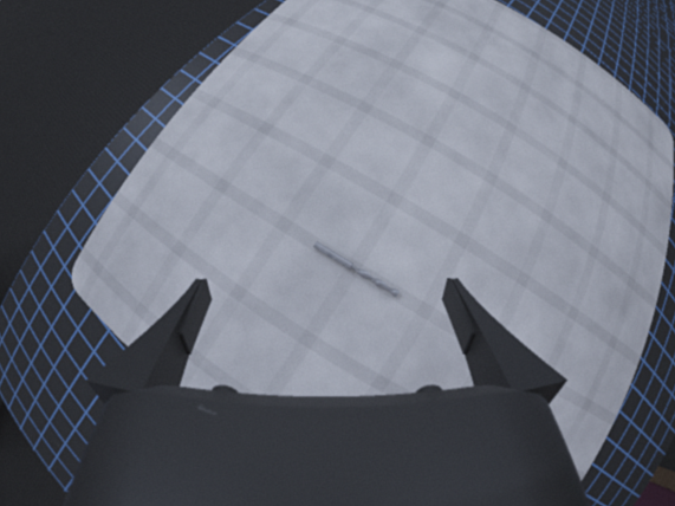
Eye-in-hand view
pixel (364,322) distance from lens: 18.6 centimetres.
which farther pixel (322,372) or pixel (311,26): Pixel (311,26).
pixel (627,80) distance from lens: 22.4 centimetres.
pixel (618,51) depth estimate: 23.2 centimetres.
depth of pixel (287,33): 22.4 centimetres.
